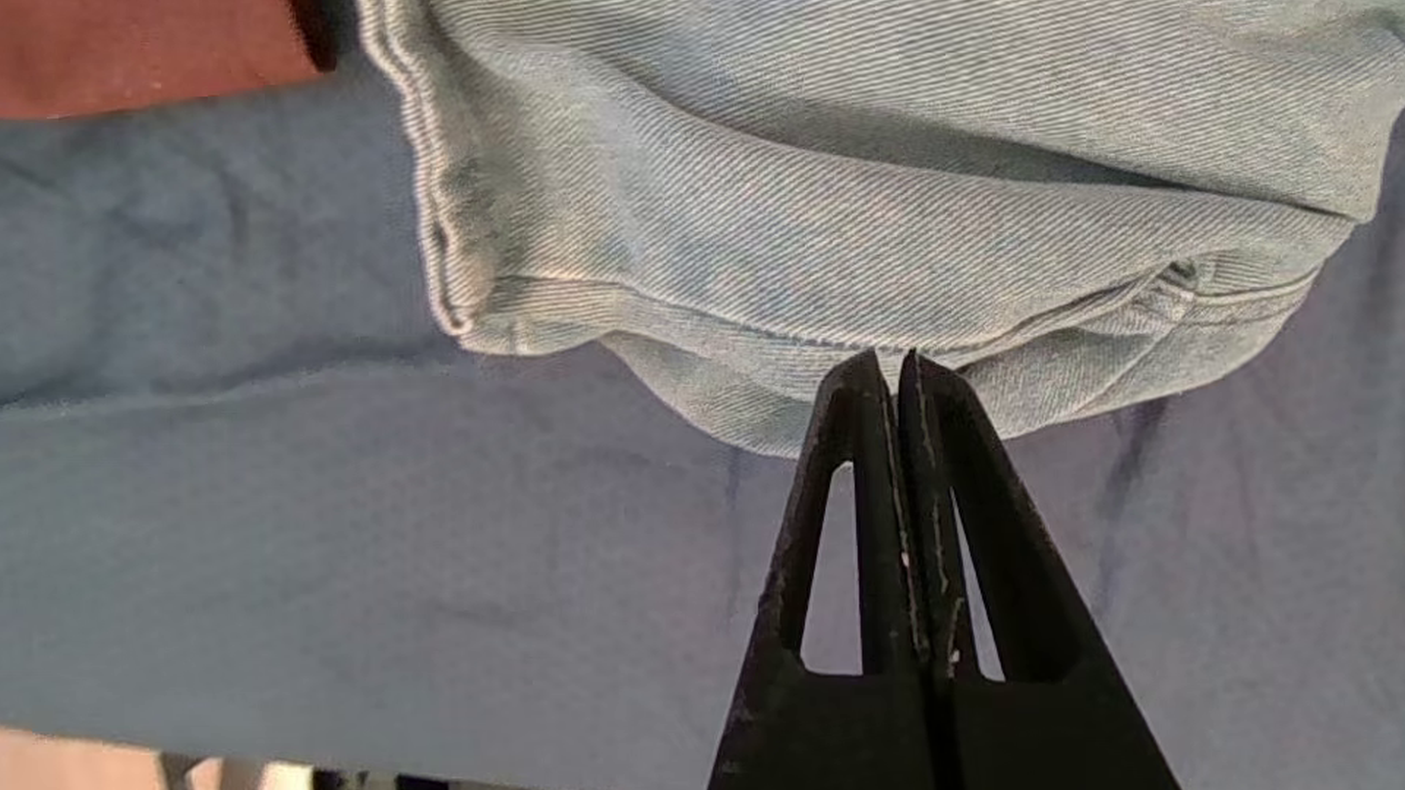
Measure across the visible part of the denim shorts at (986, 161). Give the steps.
Physical size ≈ 22.2 cm
Edges: (414, 161), (1383, 161)
Size in pixels = 1383 - 414 = 969 px
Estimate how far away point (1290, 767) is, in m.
0.362
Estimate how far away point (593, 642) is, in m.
0.334
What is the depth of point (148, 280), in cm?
27.9
